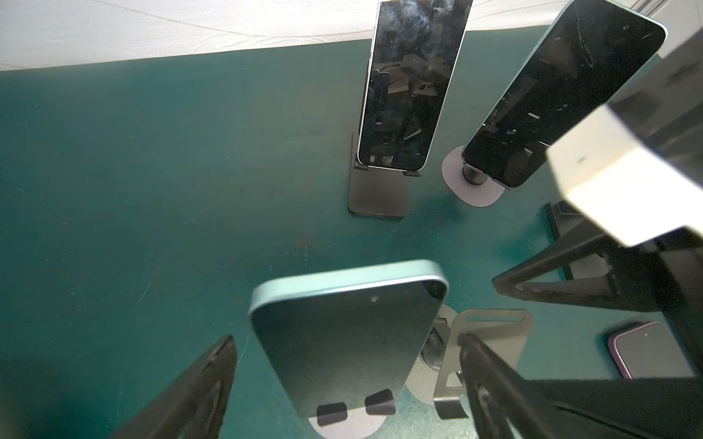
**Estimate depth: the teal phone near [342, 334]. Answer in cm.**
around 9.8 centimeters

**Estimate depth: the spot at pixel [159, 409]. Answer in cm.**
around 6.1 centimeters

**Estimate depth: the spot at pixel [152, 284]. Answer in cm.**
around 24.9 centimeters

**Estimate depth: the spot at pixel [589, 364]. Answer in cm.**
around 25.7 centimeters

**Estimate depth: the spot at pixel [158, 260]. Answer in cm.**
around 25.8 centimeters

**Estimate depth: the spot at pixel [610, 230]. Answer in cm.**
around 7.4 centimeters

